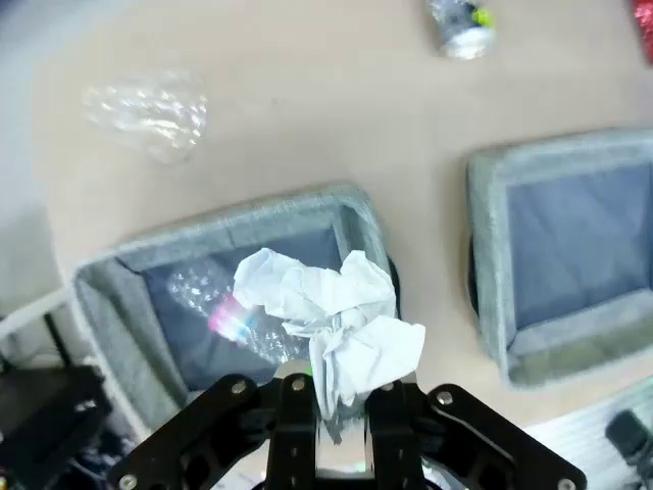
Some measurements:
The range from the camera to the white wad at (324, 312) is 0.116 metres.
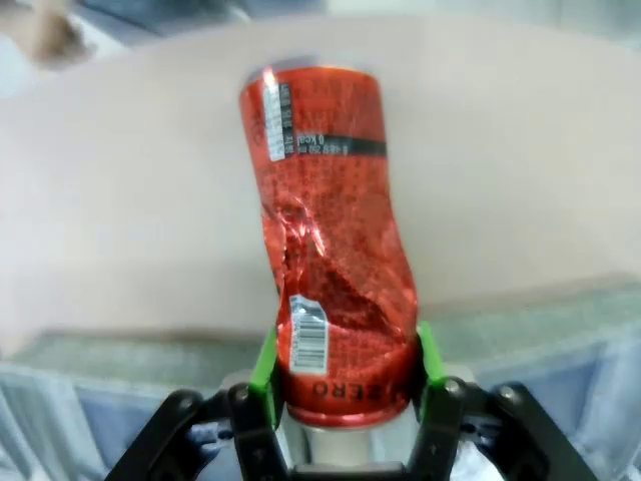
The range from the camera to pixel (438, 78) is 0.236 metres.
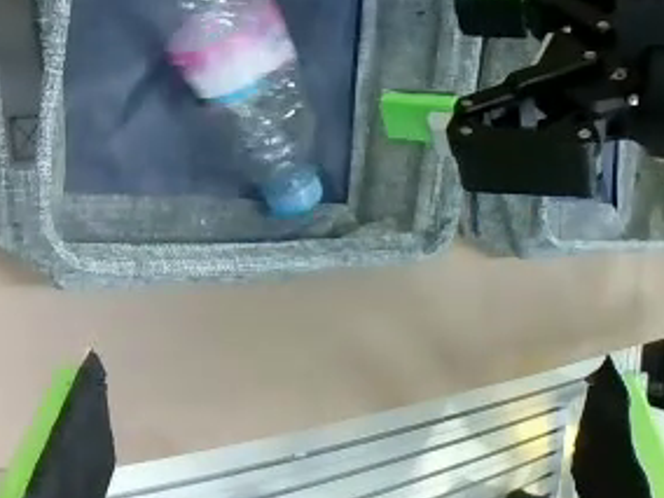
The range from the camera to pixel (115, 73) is 0.415 metres.
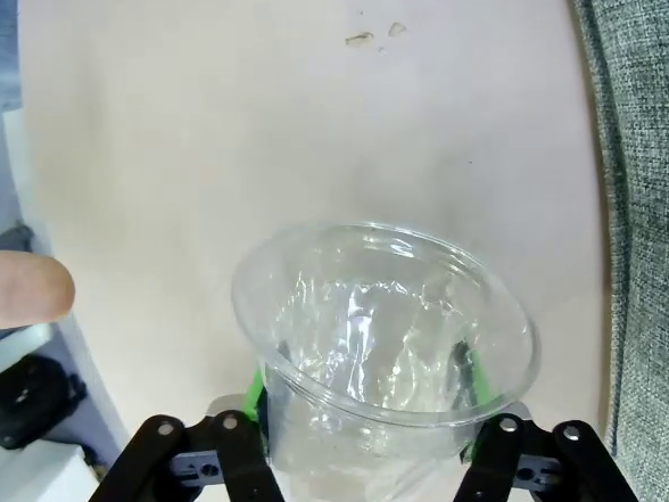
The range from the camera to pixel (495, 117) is 0.138 metres.
